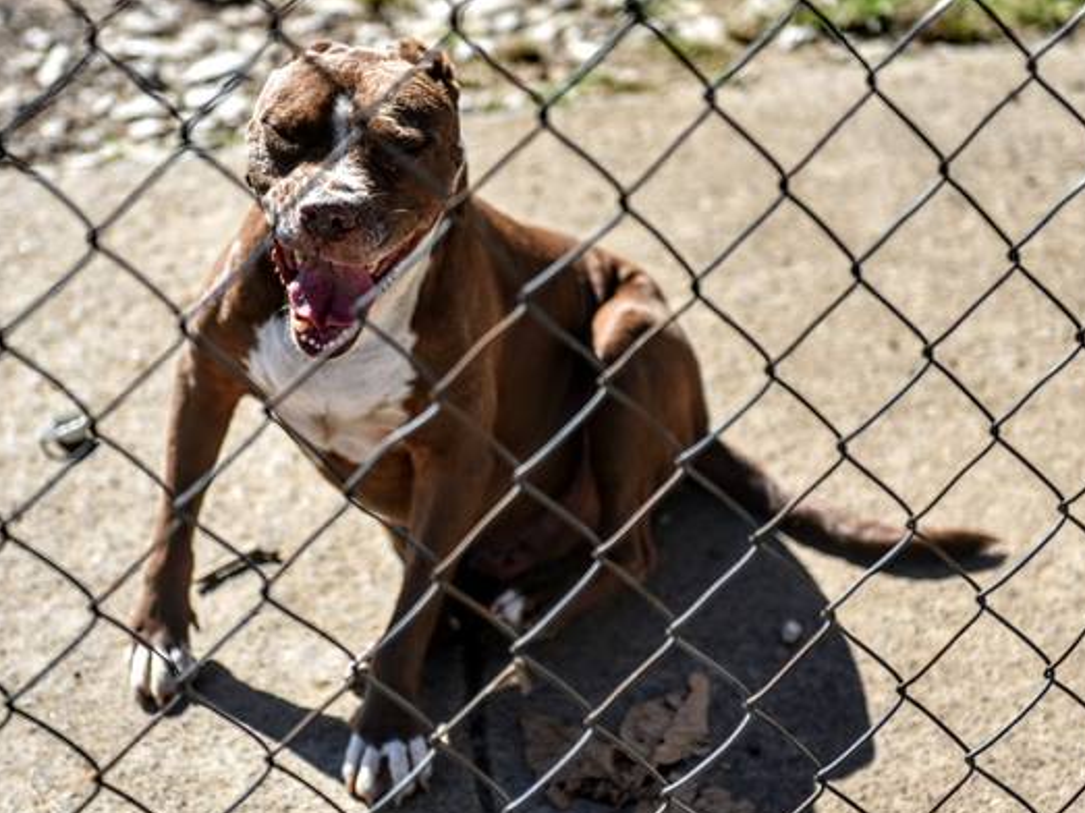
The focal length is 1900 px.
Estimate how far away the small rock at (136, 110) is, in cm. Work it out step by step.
Edges: (110, 113), (170, 103)
Real size ≈ 17.3 cm
Size in pixels = √((170 − 110)² + (113 − 103)²) = 61 px
Distance = focal length × real size / size in pixels = 1900 × 17.3 / 61 = 538.9 cm
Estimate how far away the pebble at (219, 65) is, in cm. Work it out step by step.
Edges: (181, 81), (247, 53)
Real size ≈ 21.3 cm
Size in pixels = √((247 − 181)² + (81 − 53)²) = 72 px
Distance = focal length × real size / size in pixels = 1900 × 21.3 / 72 = 562.1 cm
